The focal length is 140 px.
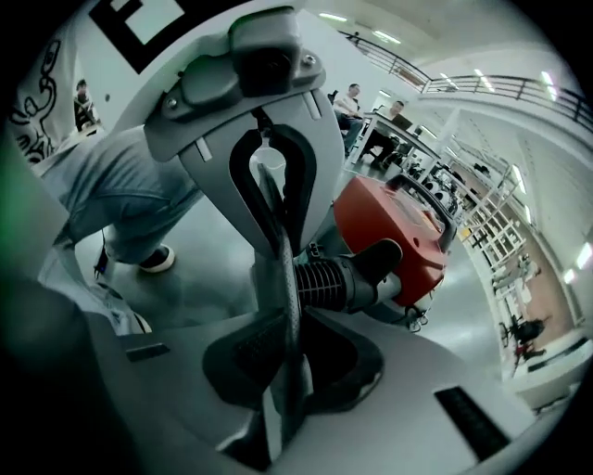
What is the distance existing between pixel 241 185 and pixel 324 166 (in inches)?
2.58

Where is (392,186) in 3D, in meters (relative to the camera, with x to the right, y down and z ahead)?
(0.172, -0.094, 0.215)

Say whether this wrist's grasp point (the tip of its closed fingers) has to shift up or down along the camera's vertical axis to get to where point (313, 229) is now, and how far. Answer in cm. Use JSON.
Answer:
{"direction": "up", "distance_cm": 6.1}

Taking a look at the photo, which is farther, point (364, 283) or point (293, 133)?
point (364, 283)

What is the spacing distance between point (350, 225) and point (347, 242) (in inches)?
0.89

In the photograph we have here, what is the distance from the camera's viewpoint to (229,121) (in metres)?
0.074

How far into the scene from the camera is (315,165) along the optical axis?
0.327ft

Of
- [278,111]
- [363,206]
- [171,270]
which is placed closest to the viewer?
[278,111]

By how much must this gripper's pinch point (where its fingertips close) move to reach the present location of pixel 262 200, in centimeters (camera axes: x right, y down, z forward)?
(-2.1, -8.4, 0.5)

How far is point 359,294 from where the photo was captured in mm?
123

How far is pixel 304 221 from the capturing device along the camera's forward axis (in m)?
0.114

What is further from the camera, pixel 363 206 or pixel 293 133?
pixel 363 206

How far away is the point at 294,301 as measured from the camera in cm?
8.8

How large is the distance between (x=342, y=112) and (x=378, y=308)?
8.756 ft

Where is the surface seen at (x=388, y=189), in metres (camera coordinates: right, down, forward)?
(0.156, -0.084, 0.207)

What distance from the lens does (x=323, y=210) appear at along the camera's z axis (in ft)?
0.373

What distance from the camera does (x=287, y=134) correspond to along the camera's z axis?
0.292 feet

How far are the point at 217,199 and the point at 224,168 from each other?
0.025 m

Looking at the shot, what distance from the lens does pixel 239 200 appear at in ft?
0.330

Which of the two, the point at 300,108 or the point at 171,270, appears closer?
the point at 300,108

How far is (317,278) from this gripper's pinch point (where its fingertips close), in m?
0.034

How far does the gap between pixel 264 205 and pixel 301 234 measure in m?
0.039

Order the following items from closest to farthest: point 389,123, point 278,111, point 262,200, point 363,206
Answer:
point 278,111
point 262,200
point 363,206
point 389,123

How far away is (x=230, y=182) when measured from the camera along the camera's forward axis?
95mm

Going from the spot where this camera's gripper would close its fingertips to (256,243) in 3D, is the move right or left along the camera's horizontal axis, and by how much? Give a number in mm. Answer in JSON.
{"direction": "left", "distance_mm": 27}

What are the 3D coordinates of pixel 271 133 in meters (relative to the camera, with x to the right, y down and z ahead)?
(-0.020, -0.082, 0.093)

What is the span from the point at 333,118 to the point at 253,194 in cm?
8.6
